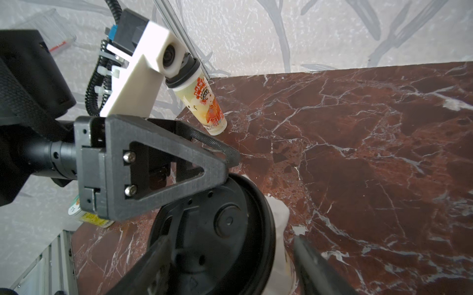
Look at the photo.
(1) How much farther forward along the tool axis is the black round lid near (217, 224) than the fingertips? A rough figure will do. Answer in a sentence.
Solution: The along-axis distance from the fingertips to the black round lid near (217, 224) works out to 1 centimetre.
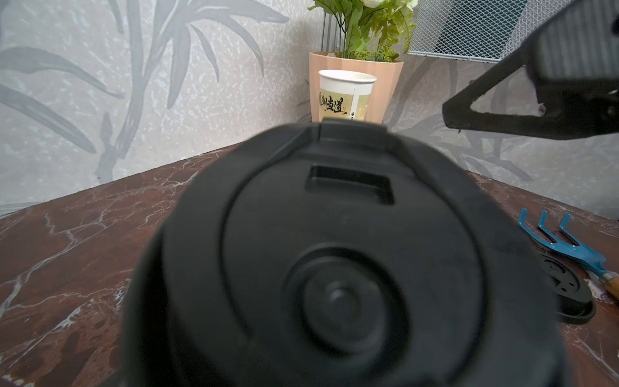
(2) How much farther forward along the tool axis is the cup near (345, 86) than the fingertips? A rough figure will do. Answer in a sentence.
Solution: The along-axis distance from the fingertips to the cup near (345, 86) works out to 28 centimetres.
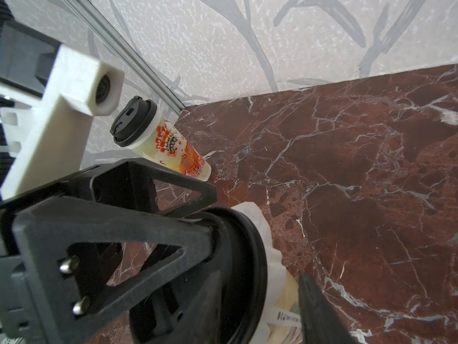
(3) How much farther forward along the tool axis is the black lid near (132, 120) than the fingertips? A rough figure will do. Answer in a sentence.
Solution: The along-axis distance from the fingertips to the black lid near (132, 120) works out to 24 centimetres.
